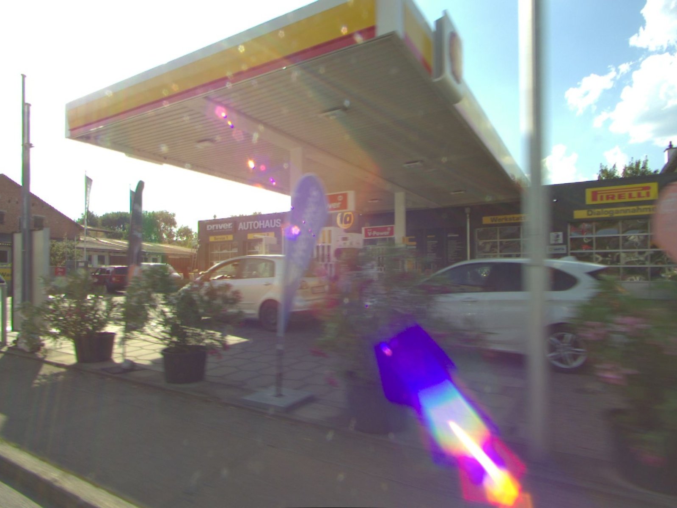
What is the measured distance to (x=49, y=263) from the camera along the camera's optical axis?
6451mm

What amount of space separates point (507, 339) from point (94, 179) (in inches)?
1291

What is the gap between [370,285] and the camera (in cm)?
305

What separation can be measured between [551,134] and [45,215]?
53184mm

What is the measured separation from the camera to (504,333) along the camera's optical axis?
242 inches

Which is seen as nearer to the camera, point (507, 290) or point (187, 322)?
point (187, 322)

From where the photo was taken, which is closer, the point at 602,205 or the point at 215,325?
the point at 215,325

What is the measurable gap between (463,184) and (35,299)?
14.9 m

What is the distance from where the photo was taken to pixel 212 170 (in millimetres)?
14806

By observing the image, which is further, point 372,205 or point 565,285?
point 372,205

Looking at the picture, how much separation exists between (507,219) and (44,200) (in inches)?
1819

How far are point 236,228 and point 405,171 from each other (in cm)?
1803

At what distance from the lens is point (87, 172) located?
96.2 feet

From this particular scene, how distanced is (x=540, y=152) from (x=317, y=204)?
245 cm

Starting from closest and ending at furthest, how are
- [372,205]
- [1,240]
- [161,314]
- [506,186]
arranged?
[161,314] < [506,186] < [372,205] < [1,240]

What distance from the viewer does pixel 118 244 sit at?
5134 centimetres

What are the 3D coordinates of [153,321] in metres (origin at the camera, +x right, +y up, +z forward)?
(-1.90, -0.66, 4.22)

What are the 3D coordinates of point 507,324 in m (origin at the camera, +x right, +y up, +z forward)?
(2.48, -1.00, 6.13)

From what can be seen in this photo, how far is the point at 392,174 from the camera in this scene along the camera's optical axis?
15.2m

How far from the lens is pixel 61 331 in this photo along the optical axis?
530 centimetres

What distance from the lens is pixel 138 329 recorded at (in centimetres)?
419

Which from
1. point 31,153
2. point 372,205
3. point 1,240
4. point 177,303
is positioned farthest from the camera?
point 1,240

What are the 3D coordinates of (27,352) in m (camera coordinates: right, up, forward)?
(-4.76, -1.45, 6.26)
